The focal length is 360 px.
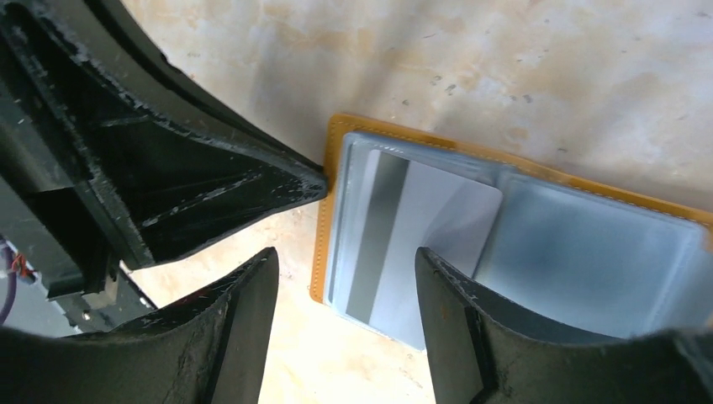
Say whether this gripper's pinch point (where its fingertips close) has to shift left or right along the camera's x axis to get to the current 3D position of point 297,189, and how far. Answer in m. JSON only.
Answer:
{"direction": "left", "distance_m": 0.022}

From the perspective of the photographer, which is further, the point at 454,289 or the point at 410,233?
the point at 410,233

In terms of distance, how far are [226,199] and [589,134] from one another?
13.8 cm

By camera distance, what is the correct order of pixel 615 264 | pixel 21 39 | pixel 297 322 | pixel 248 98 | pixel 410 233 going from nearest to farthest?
pixel 21 39 < pixel 615 264 < pixel 410 233 < pixel 248 98 < pixel 297 322

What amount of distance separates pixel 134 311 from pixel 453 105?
0.30 metres

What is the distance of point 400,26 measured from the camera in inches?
5.68

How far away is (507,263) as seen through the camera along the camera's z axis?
13.6 centimetres

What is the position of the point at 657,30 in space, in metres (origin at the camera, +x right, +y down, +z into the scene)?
(0.092, -0.053, 0.110)

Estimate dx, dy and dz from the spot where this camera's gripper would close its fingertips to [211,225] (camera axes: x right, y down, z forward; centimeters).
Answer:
(-5.7, -1.2, 0.4)

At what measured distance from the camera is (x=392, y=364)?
0.20 m

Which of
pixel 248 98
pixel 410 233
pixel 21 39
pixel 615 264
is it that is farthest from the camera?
pixel 248 98

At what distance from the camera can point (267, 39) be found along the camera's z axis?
174 mm

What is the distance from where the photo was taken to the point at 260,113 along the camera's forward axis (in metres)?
0.19

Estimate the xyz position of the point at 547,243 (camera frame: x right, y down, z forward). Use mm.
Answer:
(68, 14, 129)

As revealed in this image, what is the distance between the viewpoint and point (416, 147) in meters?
0.15

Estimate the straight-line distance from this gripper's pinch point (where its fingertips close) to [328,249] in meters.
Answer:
0.04

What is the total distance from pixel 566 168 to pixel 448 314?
0.245 ft

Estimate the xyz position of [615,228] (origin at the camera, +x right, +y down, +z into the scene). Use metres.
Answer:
(0.086, 0.008, 0.120)

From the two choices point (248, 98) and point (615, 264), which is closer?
point (615, 264)

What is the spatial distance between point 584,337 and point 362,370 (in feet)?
0.54

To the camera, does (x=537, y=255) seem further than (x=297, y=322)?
No

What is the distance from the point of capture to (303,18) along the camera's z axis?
0.16m

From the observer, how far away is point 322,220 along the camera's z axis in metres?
0.19

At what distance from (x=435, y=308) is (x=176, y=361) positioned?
0.08 metres

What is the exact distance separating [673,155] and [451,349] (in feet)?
0.32

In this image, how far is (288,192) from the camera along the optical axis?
0.16 m

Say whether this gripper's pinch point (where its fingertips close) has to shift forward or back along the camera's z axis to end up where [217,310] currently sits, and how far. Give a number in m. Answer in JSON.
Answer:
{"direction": "back", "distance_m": 0.065}
